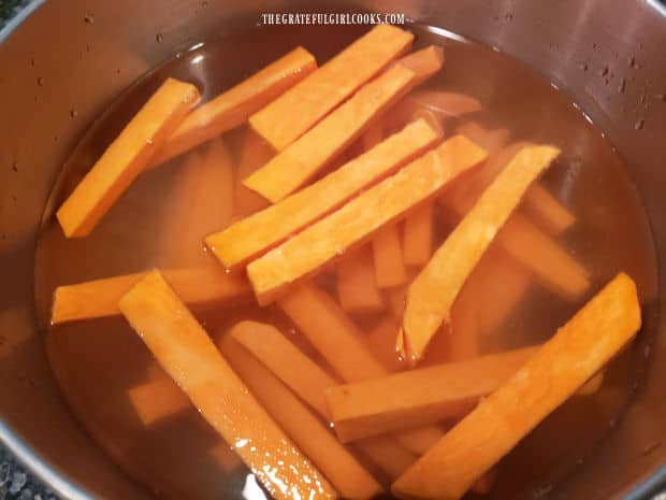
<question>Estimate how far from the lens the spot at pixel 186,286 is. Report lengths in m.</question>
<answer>0.347 meters.</answer>
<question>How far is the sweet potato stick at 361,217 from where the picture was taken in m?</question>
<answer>0.349 meters.</answer>
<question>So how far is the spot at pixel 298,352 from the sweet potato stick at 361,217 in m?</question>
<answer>0.048 meters.</answer>
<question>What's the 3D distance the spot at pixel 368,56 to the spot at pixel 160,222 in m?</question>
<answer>0.100 meters.</answer>
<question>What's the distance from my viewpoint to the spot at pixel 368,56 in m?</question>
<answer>0.401 meters.</answer>
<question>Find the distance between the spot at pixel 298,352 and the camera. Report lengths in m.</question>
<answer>0.340 meters.</answer>
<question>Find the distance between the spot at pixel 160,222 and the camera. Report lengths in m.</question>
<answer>0.374 meters.</answer>
